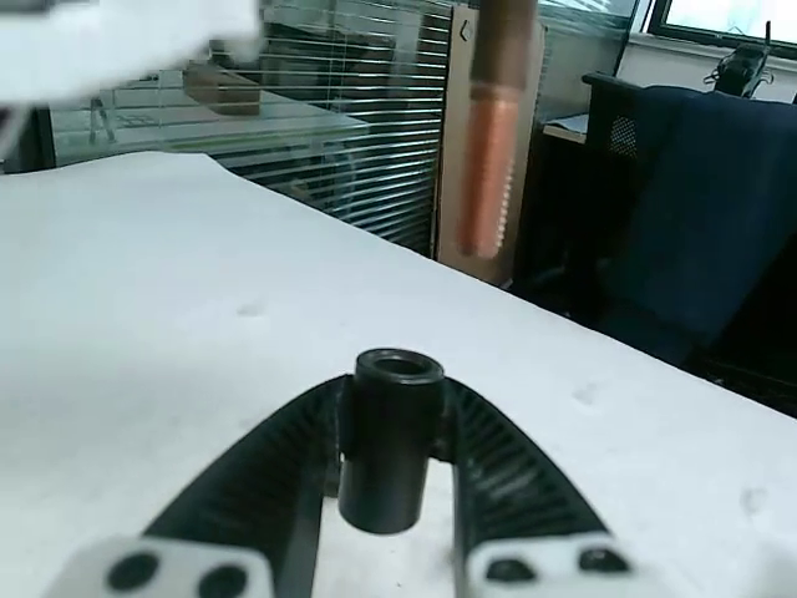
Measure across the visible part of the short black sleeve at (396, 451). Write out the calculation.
Physical span ~ 4.0 cm
Edges: (396, 349), (396, 532)
Apparent span = 532 - 349 = 183 px
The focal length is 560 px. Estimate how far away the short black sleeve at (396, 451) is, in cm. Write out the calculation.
Distance from the camera = focal length * physical span / apparent span = 560 * 4.0 / 183 = 12.2 cm
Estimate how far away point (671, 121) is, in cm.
50.0
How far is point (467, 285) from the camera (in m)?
0.506
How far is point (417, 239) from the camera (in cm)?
129.0
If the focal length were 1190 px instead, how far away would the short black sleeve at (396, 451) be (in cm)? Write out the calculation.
Distance from the camera = focal length * physical span / apparent span = 1190 * 4.0 / 183 = 26.0 cm
